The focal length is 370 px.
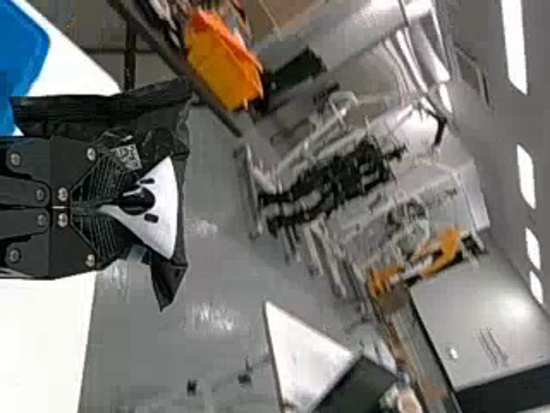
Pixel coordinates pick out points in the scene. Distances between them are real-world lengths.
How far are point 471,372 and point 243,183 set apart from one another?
8.030 meters

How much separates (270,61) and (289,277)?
10.186 feet

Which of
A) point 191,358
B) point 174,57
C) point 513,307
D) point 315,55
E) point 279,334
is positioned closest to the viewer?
point 279,334

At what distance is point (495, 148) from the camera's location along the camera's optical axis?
5627 mm

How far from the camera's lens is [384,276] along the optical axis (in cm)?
639.8

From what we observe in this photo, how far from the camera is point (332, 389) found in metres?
0.945

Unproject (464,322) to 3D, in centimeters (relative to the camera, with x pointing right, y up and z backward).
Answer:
(435.0, -267.3, -881.4)

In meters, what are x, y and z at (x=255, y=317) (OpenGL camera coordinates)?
(-0.138, -0.753, -2.533)

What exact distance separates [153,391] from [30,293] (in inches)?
51.04

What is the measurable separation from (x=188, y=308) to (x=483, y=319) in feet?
28.653

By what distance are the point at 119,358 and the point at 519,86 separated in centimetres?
432.5

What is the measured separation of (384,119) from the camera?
16.581 feet

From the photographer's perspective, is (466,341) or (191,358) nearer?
(191,358)

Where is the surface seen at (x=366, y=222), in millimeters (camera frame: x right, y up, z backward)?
(1200, -215, -4999)

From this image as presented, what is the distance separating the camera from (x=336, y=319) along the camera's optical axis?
4015 mm

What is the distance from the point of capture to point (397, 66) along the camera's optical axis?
5218 millimetres

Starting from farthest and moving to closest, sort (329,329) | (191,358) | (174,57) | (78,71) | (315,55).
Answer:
(315,55), (329,329), (191,358), (174,57), (78,71)

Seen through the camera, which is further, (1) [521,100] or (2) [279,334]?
(1) [521,100]

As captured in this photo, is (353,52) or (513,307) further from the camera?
(513,307)

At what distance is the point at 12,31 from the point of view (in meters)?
0.517

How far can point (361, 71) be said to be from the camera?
17.089 feet

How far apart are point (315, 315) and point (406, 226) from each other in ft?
4.658

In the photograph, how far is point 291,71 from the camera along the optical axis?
505.6 cm
